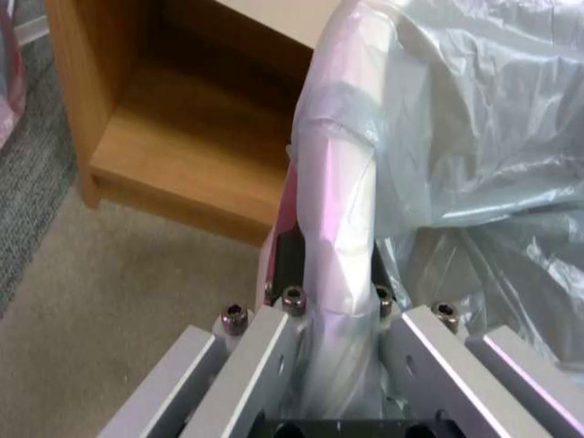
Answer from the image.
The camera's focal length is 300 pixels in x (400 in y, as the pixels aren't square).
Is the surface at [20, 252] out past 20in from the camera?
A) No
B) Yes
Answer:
A) No
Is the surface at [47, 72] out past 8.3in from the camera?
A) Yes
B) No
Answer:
A) Yes
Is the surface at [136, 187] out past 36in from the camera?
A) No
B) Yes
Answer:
A) No
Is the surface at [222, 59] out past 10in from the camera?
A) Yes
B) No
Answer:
A) Yes
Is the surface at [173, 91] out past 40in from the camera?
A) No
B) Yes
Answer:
A) No
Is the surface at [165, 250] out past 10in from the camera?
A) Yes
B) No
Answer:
A) Yes
